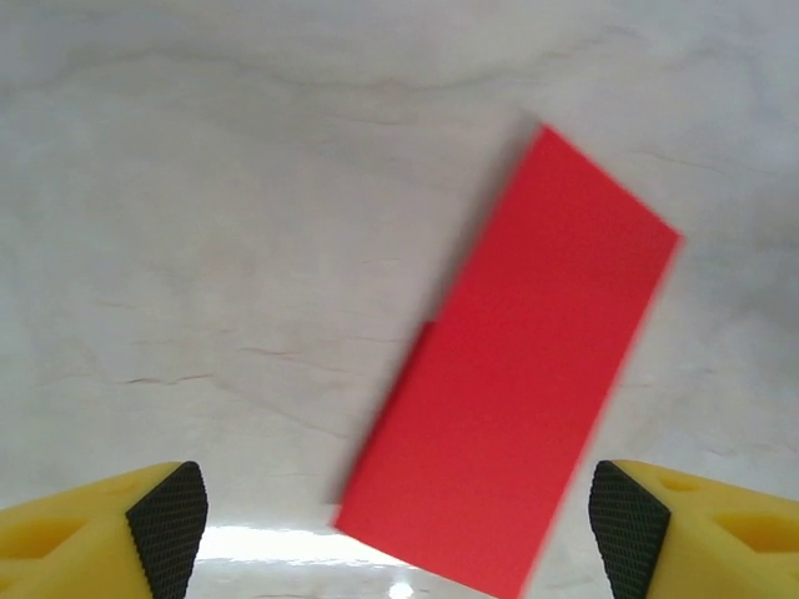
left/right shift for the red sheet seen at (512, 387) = Right: 5.6 cm.
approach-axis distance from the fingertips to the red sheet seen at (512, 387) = 12.0 cm.
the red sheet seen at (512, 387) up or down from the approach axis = Down.
